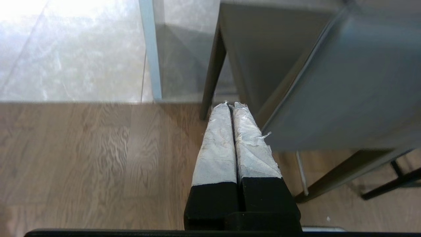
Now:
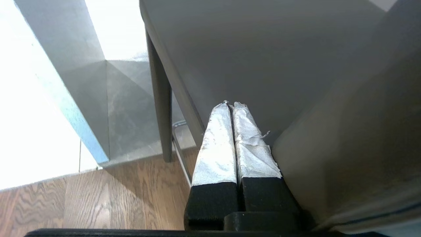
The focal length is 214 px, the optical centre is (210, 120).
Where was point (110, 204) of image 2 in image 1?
[159, 126]
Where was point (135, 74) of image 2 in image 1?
[186, 39]
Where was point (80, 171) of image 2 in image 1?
[142, 100]
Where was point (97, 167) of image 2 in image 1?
[153, 101]
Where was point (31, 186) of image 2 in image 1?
[110, 103]
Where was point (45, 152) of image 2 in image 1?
[118, 84]
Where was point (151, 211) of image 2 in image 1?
[186, 137]
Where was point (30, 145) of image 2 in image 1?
[108, 77]
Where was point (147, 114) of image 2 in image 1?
[192, 71]
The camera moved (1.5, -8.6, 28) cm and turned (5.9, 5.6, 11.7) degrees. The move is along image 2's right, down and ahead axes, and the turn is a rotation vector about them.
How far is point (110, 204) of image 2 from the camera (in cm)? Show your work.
In image 1: (159, 126)
Lens distortion: small
Without the rotation = (159, 126) rotated by (-5.9, -5.6, -11.7) degrees = (140, 161)
Parallax in y = 161 - 204 = -43 px
Pixels from centre = 161 - 120 = 41 px
Depth = (focal length * move down - pixels from centre * move ahead) / parallax = (214 * (-8.6) - 41 * 28) / (-43) = (-1840.4 - 1148) / (-43) = -2988.4 / (-43) = 69.5 cm
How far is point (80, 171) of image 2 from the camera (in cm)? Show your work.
In image 1: (142, 100)
Lens distortion: small
Without the rotation = (142, 100) rotated by (-5.9, -5.6, -11.7) degrees = (118, 139)
Parallax in x = 118 - 80 = 38 px
Pixels from centre = 118 - 210 = -92 px
Depth = (focal length * move right - pixels from centre * move ahead) / parallax = (214 * 1.5 - (-92) * 28) / 38 = (321 - (-2576)) / 38 = 2897 / 38 = 76.2 cm
